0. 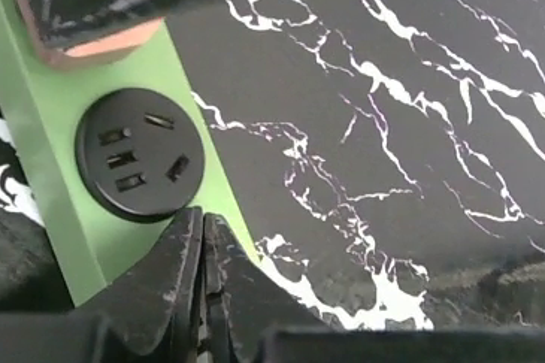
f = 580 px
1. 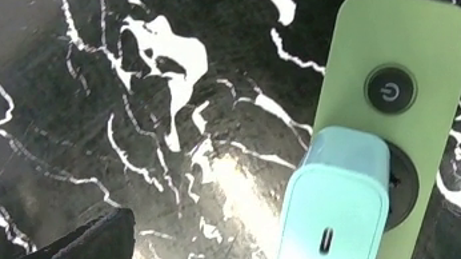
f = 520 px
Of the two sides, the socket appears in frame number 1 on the right.
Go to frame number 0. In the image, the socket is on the left.
